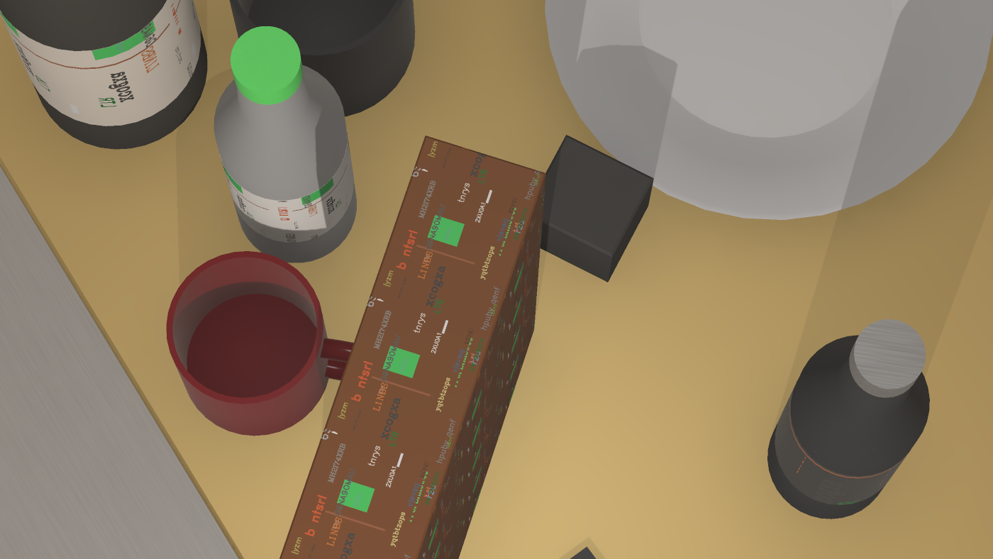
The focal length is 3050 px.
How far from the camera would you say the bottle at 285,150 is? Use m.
1.36 m
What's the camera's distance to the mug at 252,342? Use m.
1.50 m
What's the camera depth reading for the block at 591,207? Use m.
1.47 m
